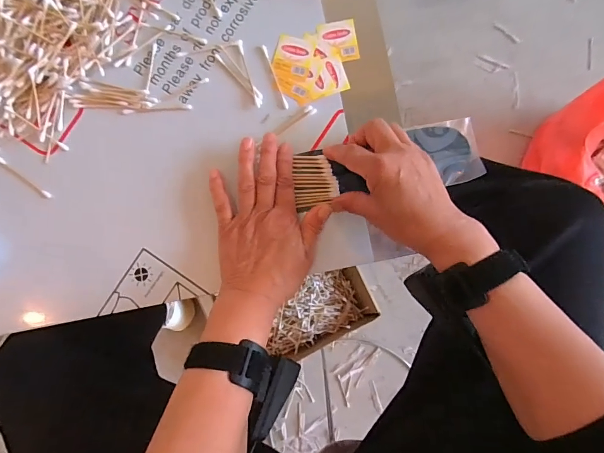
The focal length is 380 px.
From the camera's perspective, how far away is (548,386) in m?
0.258

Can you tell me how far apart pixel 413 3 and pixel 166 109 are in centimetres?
69.5

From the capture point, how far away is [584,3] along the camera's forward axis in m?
0.852

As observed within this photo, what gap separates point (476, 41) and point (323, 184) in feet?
2.275

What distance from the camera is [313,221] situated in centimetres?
36.0

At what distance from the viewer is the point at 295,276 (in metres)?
0.350

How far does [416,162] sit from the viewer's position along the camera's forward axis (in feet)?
1.076

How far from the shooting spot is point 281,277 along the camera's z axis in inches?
13.57

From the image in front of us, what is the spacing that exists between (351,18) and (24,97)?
0.348m

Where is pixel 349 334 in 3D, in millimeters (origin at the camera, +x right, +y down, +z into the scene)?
(104, 234, 814)

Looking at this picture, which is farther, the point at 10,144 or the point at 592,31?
the point at 592,31

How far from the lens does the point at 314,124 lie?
15.47 inches

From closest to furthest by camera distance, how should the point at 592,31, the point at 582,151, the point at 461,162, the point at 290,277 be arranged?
the point at 290,277 → the point at 461,162 → the point at 582,151 → the point at 592,31

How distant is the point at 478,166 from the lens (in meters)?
0.379

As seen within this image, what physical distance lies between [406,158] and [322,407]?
0.658 metres

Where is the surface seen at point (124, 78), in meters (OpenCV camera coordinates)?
(-0.185, -0.155, 0.398)

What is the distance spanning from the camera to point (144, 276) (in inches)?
15.32

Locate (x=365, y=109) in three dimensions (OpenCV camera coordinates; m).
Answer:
(0.065, -0.121, 0.392)

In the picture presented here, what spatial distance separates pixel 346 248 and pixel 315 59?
200mm

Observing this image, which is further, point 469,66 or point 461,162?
point 469,66

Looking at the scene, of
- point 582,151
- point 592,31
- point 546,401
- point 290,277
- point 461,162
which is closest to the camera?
point 546,401

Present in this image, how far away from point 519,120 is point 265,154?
741 millimetres

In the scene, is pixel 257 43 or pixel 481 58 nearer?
pixel 257 43
